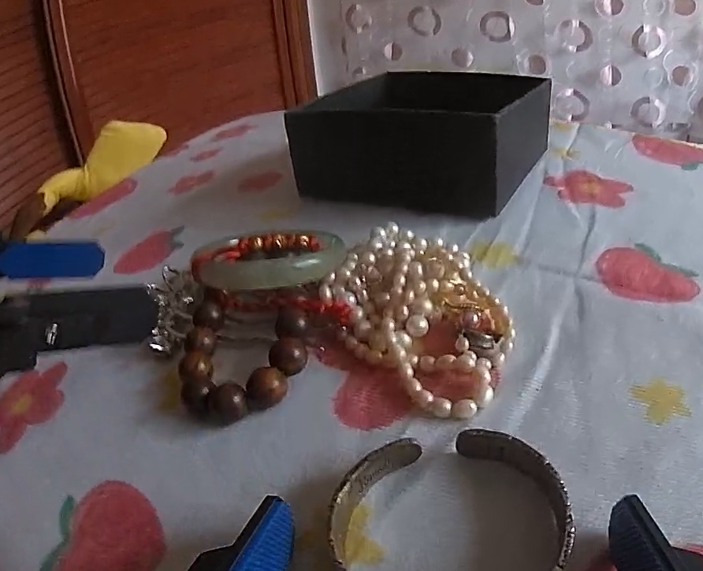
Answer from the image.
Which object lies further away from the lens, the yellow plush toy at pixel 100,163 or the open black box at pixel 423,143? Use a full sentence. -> Ranking the yellow plush toy at pixel 100,163 and the open black box at pixel 423,143 by depth, the farther comes out as the yellow plush toy.
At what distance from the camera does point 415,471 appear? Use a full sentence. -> In camera coordinates, point 415,471 has a depth of 12.8cm.
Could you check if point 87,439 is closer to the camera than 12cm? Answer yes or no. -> No.
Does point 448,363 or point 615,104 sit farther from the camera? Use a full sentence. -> When point 448,363 and point 615,104 are compared by camera distance, the farther is point 615,104.
